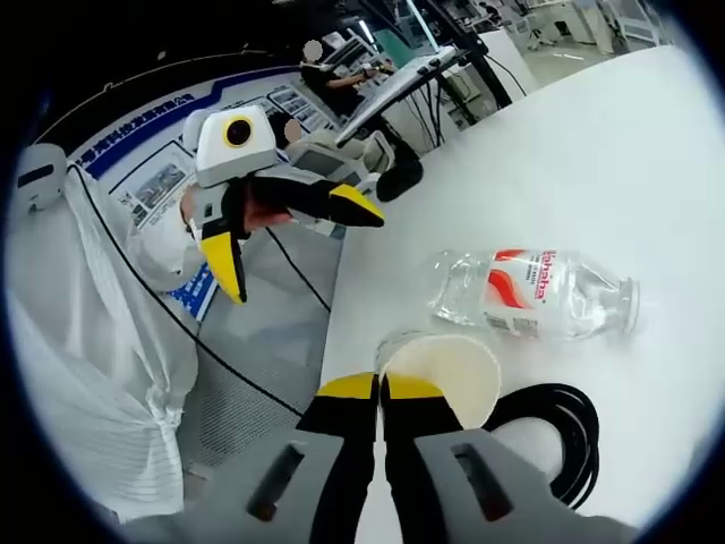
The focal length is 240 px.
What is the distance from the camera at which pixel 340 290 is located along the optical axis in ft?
1.182

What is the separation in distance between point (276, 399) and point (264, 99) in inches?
150.91

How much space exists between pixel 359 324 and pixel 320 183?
17.5 cm

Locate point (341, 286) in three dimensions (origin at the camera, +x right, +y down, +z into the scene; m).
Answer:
(-0.052, 0.034, 0.366)

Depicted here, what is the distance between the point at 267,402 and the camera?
0.251 meters

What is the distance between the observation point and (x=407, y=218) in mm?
344

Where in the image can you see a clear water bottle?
(538, 294)

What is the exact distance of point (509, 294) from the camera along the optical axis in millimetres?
123

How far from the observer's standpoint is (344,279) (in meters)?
0.368

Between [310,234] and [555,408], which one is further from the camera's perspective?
[310,234]

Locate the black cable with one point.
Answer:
(561, 438)

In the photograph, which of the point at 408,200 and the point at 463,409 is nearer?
the point at 463,409

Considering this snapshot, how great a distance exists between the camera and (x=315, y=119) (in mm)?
3431

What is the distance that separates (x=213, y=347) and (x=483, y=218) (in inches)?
14.91

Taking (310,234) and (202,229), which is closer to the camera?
(202,229)

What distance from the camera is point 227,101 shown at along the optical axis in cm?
204.8

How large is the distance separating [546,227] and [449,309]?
122 millimetres

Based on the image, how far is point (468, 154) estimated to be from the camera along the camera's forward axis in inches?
12.91

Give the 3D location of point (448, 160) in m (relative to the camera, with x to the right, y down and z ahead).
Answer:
(0.120, -0.171, 0.357)
